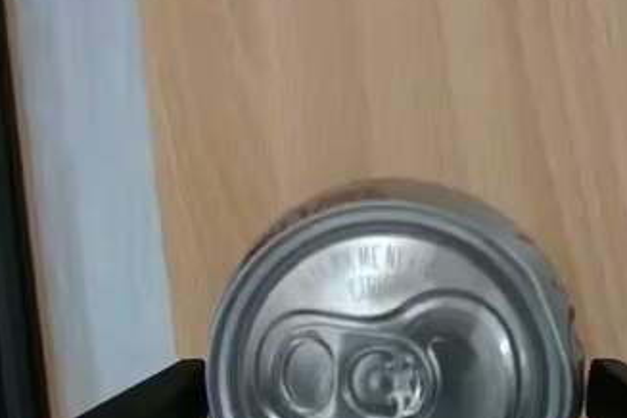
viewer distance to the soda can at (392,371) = 90 millimeters
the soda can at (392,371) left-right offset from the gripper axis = Left 2 millimeters
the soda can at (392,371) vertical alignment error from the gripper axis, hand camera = Up 12 millimeters
